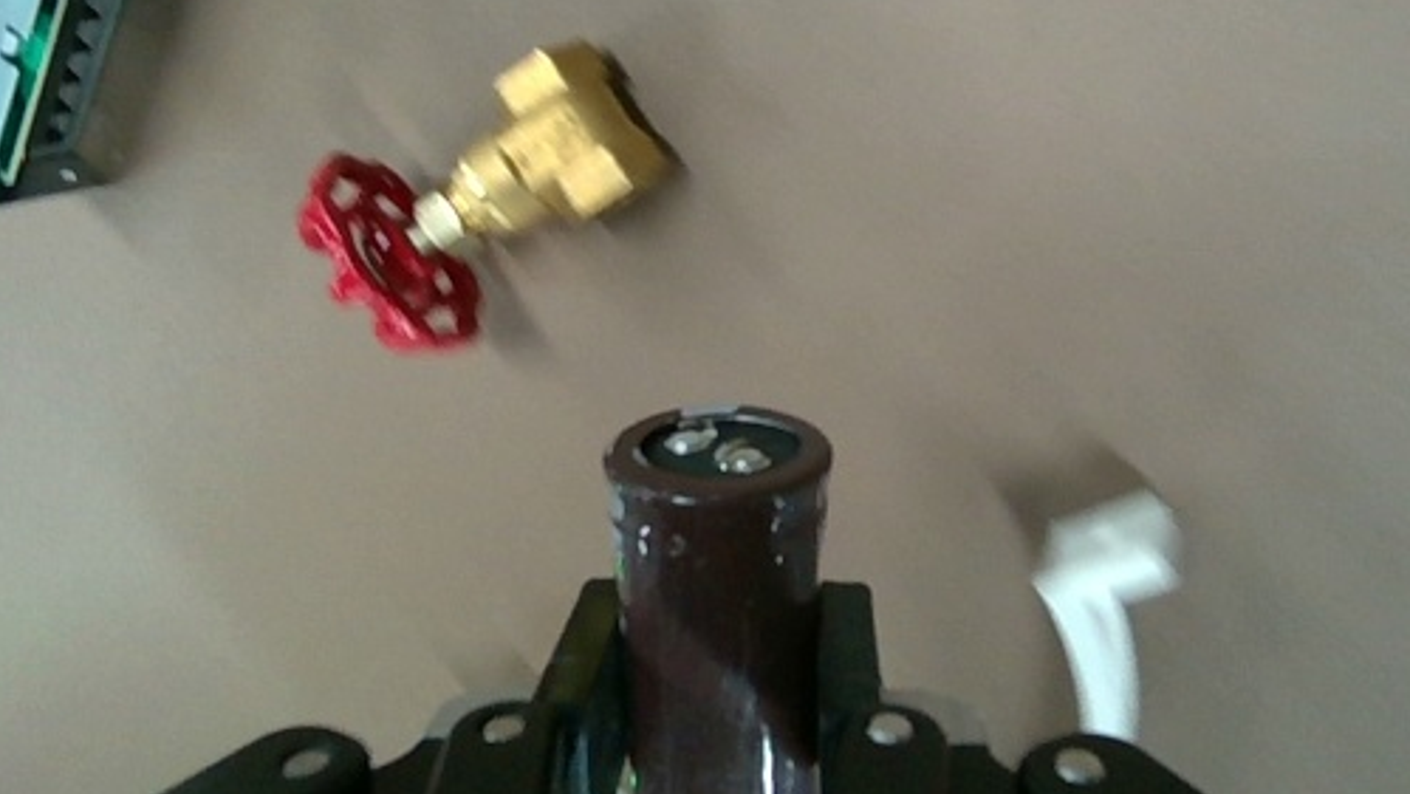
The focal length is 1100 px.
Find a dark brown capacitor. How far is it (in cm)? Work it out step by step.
Position in the image: (716, 484)
Edge pixels: (628, 656), (812, 656)
Apparent size = 812 - 628 = 184 px
Actual size ~ 2.3 cm
Depth = focal length * actual size / apparent size = 1100 * 2.3 / 184 = 13.8 cm
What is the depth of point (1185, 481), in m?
0.235
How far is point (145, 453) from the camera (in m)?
0.330
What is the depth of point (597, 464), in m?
0.281
